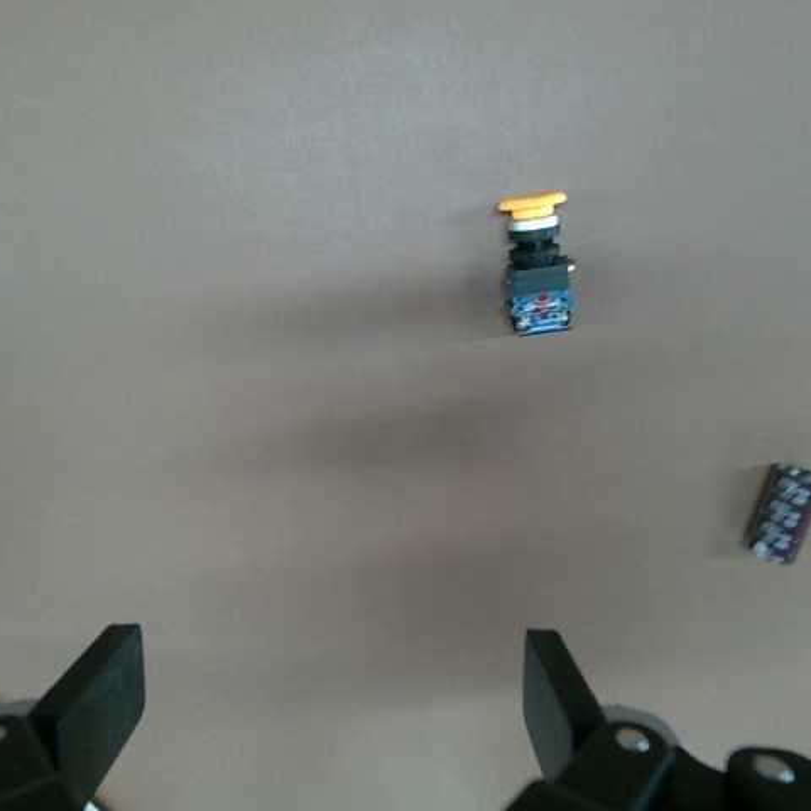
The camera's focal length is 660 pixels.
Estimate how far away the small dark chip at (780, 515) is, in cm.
44.2
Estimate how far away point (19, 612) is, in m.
0.500
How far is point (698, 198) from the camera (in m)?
0.392
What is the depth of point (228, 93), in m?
0.384
